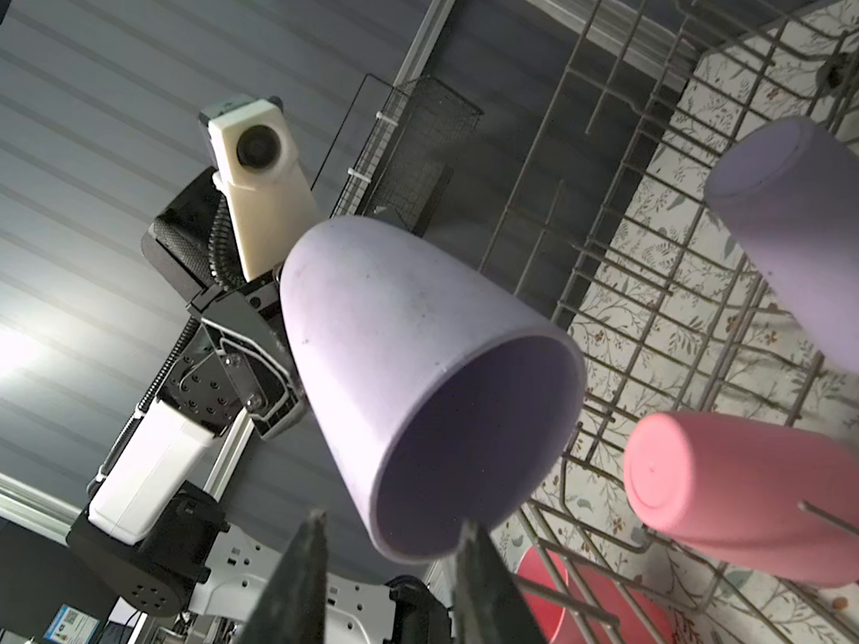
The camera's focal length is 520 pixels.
Prompt: To slip past the lilac plastic tumbler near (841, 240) without contact, should the gripper travel along the right or left part of the frame?
Response: Left

Prompt: From the camera's view, which way, right or left, would the lilac plastic tumbler need to slide to meet the gripper?
Response: Left

Prompt: In the camera image, does the pink cup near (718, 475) fail to be on the gripper's right?
Response: No

Prompt: When packing items in order from the camera's right side to its left side, would the gripper be packed before the pink cup?
Response: No

